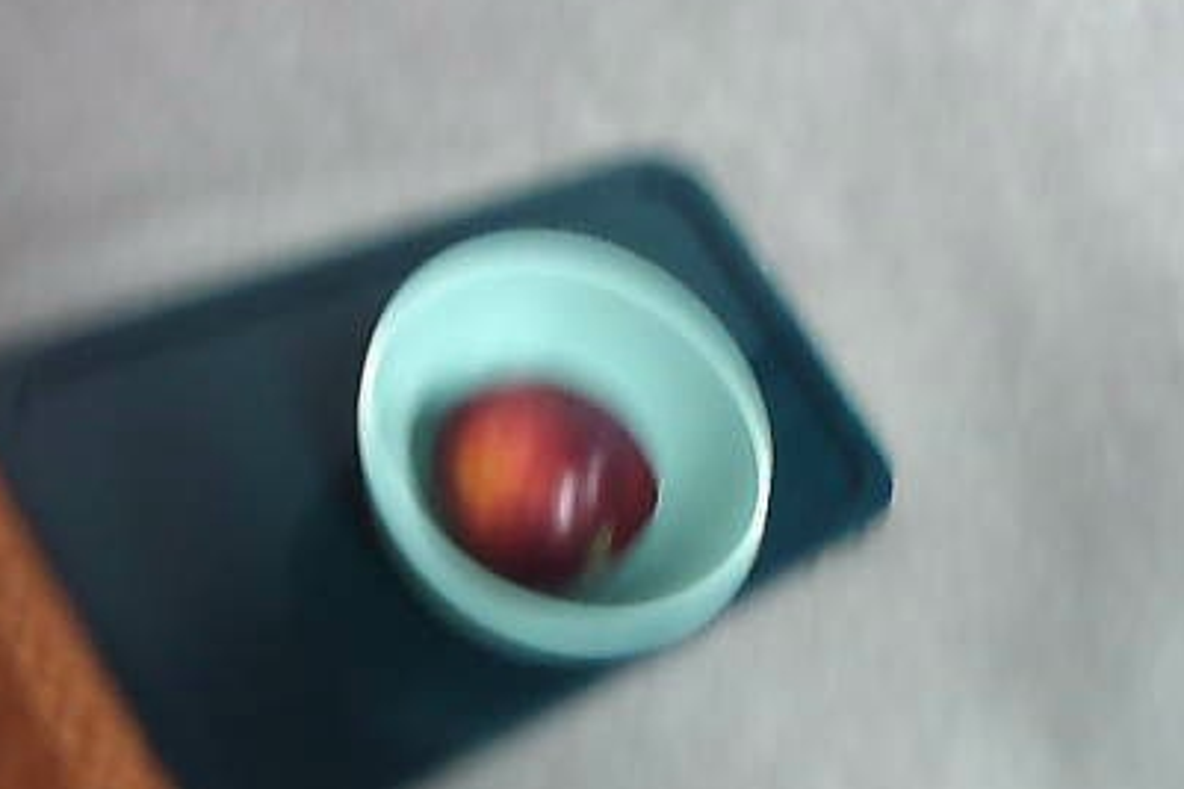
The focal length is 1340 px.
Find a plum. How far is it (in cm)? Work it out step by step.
Pixel: (541, 486)
Edge pixels: (473, 394), (598, 555)
Span in pixels = √((598 − 473)² + (555 − 394)²) = 204 px
True span ≈ 6.0 cm
Distance = focal length × true span / span in pixels = 1340 × 6.0 / 204 = 39.4 cm
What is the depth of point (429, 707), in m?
0.390
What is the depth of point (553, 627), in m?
0.370
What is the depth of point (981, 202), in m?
0.577
